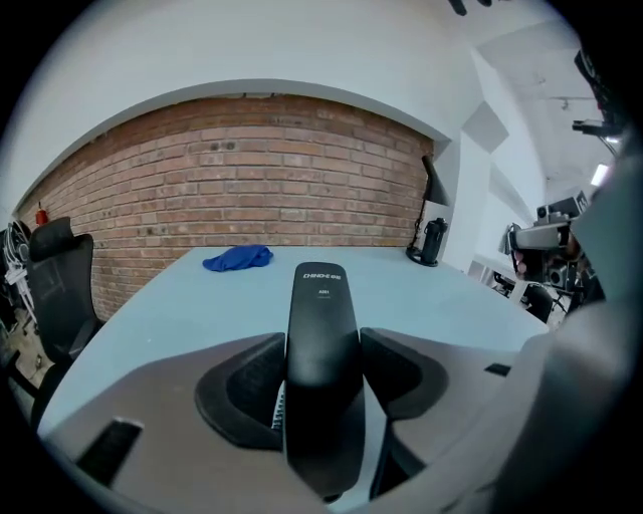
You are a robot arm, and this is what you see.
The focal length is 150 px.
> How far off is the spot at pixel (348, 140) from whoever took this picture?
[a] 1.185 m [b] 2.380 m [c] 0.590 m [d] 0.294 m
[c]
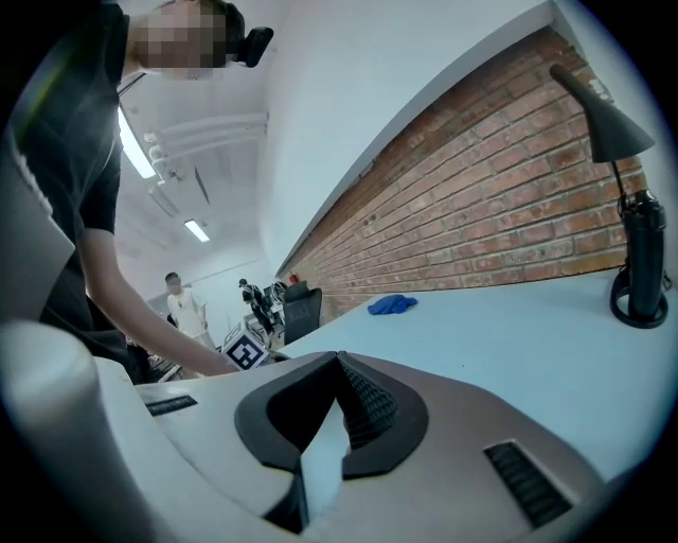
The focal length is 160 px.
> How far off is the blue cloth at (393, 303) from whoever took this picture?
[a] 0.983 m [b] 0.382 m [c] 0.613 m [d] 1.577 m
[c]
